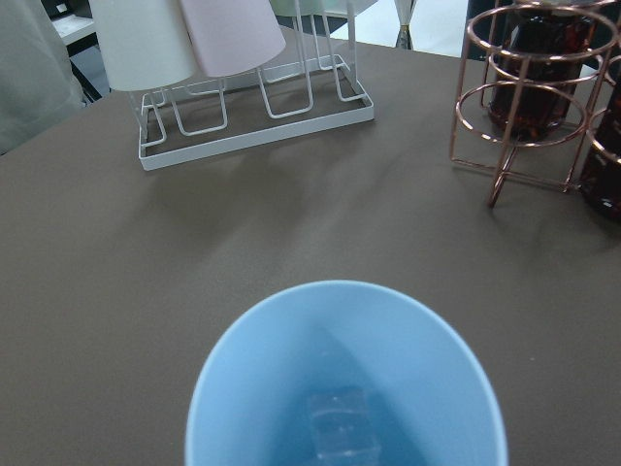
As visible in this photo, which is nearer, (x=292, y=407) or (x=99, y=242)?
(x=292, y=407)

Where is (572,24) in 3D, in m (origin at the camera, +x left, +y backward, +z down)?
(-0.181, -0.310, -0.146)

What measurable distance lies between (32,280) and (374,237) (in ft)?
0.838

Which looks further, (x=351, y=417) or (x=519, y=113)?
(x=519, y=113)

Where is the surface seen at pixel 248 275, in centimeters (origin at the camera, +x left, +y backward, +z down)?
(4.3, -31.5, 2.8)

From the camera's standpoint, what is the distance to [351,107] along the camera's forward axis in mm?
453

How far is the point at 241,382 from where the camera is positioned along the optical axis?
14.2 centimetres

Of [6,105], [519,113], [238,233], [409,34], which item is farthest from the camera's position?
[6,105]

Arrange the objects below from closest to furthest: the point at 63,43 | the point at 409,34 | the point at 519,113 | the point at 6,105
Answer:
1. the point at 519,113
2. the point at 409,34
3. the point at 6,105
4. the point at 63,43

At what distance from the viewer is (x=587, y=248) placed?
298 millimetres

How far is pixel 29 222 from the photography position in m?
0.385

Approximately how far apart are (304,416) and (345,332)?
0.136 ft

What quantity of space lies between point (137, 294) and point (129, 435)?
10.0cm

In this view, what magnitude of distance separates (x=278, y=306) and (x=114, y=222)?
0.902 feet

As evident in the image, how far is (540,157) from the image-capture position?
37.0 centimetres

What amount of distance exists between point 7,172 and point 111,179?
12.2 cm

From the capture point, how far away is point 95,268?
33.7cm

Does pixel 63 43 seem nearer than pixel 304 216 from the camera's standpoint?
No

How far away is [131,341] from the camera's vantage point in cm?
28.8

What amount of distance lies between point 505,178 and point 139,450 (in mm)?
314

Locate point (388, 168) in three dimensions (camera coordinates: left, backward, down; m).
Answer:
(-0.066, -0.382, -0.057)

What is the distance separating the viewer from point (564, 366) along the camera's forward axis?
0.800 ft

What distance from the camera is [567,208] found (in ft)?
1.069
